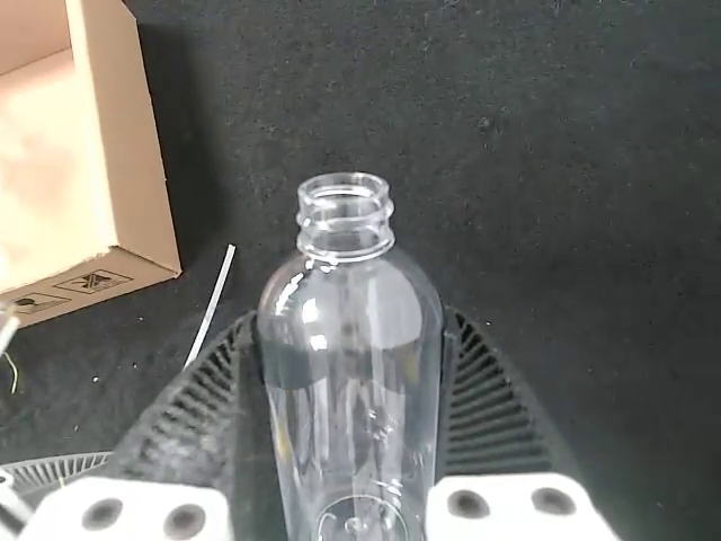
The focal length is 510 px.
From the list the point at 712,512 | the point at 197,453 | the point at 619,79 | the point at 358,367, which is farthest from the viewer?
the point at 619,79

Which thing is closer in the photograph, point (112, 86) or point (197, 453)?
point (197, 453)

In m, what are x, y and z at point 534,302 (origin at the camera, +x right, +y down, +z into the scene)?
(0.073, 0.016, 0.207)

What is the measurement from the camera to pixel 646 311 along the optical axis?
19.9 centimetres

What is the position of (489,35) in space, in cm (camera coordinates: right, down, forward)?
(6.3, -10.6, 23.9)

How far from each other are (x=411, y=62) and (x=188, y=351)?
16.9 centimetres

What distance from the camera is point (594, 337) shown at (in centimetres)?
20.0

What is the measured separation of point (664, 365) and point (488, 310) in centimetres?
6.7

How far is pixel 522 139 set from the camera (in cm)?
22.4

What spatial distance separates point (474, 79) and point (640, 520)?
7.47 inches

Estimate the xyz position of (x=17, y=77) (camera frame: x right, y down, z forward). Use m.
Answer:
(-0.190, -0.105, 0.289)

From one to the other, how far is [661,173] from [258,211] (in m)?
0.17

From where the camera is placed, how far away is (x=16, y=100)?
11.25 inches

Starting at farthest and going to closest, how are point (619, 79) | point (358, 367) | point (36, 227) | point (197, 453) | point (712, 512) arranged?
1. point (36, 227)
2. point (619, 79)
3. point (712, 512)
4. point (358, 367)
5. point (197, 453)

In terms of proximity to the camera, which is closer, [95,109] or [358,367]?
[358,367]

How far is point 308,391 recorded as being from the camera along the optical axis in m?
0.11

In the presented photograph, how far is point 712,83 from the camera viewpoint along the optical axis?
0.21 meters

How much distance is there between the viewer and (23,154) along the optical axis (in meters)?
0.28

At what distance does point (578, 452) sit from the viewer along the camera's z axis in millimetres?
192

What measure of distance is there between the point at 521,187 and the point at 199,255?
148 mm

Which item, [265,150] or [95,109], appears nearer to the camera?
[95,109]

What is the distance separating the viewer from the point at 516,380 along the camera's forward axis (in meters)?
0.10

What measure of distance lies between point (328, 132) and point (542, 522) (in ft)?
0.66
